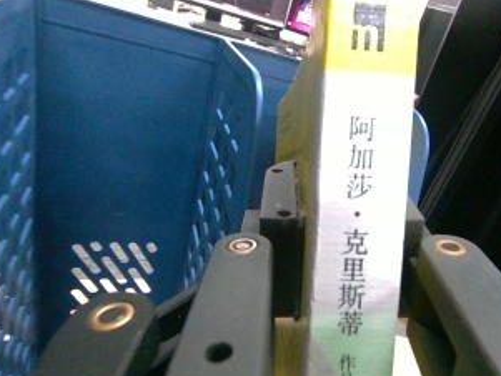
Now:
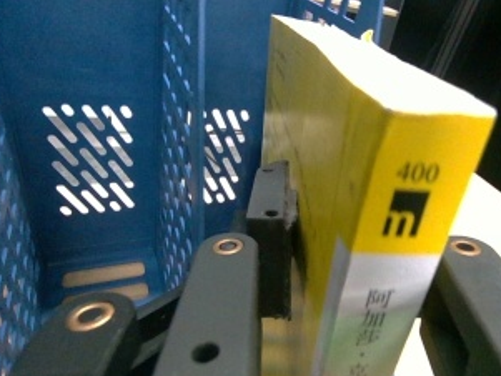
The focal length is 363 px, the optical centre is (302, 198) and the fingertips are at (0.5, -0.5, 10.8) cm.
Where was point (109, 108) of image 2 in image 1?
[135, 245]
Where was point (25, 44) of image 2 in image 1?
[68, 195]
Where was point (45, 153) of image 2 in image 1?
[67, 283]
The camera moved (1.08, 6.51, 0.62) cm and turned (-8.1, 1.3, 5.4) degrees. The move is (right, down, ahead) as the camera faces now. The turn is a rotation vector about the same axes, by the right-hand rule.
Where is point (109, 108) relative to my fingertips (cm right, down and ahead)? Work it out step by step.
Match in image 1: (135, 245)
Lens distortion: small
With the camera's turn undone = (135, 245) rotated by (8.1, -1.3, -5.4) degrees = (130, 210)
Parallax in y = 210 − 108 = 102 px
Pixels from centre = 210 − 198 = 12 px
Depth = (focal length × move down − pixels from centre × move ahead) / parallax = (363 × 6.51 − 12 × 0.62) / 102 = (2363.13 − 7.44) / 102 = 2355.69 / 102 = 23.1 cm
Right of the camera ≈ -12.5 cm
Down from the camera ≈ -5.7 cm
From the fingertips = (right, down, depth) − fingertips = (-12.5, -5.7, 23.1) − (0.5, -0.5, 10.8) = (-13.0, -5.2, 12.3) cm
Between the fingers? no
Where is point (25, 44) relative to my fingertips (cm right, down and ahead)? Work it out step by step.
Match in image 1: (68, 195)
Lens distortion: small
With the camera's turn undone = (68, 195) rotated by (8.1, -1.3, -5.4) degrees = (53, 166)
Parallax in y = 166 − 44 = 122 px
Pixels from centre = 166 − 198 = -32 px
Depth = (focal length × move down − pixels from centre × move ahead) / parallax = (363 × 6.51 − (-32) × 0.62) / 122 = (2363.13 − (-19.84)) / 122 = 2382.97 / 122 = 19.5 cm
Right of the camera ≈ -15.1 cm
Down from the camera ≈ -8.4 cm
From the fingertips = (right, down, depth) − fingertips = (-15.1, -8.4, 19.5) − (0.5, -0.5, 10.8) = (-15.6, -7.9, 8.7) cm
Between the fingers? no
